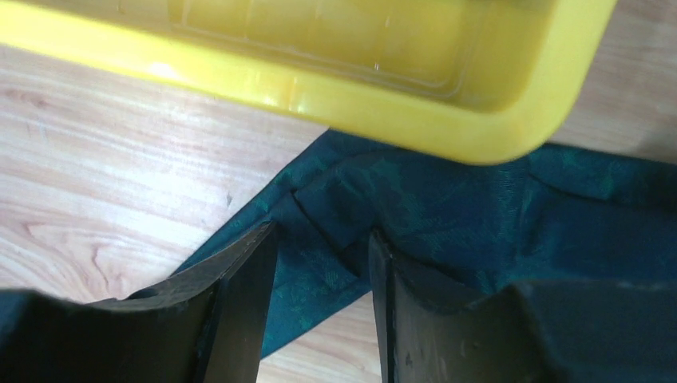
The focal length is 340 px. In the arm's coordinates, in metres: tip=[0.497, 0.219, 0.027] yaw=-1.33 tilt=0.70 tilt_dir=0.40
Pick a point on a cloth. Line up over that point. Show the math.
Cloth: at (563, 213)
Spot straight below the gripper: (321, 230)
Error right in the picture ≈ 0.098 m
Error up in the picture ≈ 0.010 m
Picture right, in the arm's axes = (cos(yaw), sin(yaw)) = (cos(-1.33), sin(-1.33)) = (0.238, -0.971)
Picture up, in the arm's axes = (-sin(yaw), cos(yaw)) = (0.971, 0.238)
Move = error right · picture right + error up · picture up = 0.098 · (0.238, -0.971) + 0.010 · (0.971, 0.238) = (0.033, -0.093) m
Goal = tip + move = (0.497, 0.219) + (0.033, -0.093) = (0.530, 0.126) m
Length of the move = √(0.033² + (-0.093)²) = 0.099 m
Lined up before the move (within 0.02 m)? 0.099 ≥ 0.02, so no
